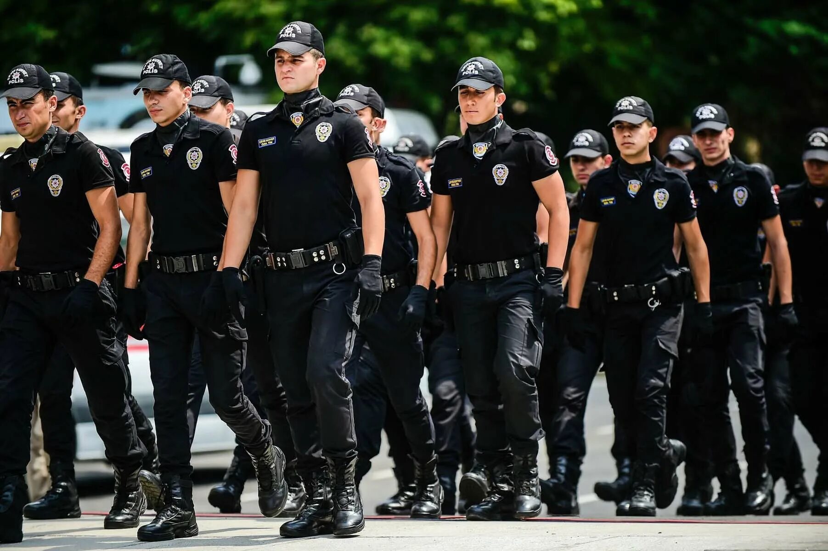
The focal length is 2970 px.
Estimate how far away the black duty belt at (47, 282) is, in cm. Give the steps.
Opposite edges: (12, 278), (81, 277)
True size ≈ 34.5 cm
Size in pixels = √((81 − 12)² + (278 − 277)²) = 69 px
Distance = focal length × true size / size in pixels = 2970 × 34.5 / 69 = 1485.0 cm
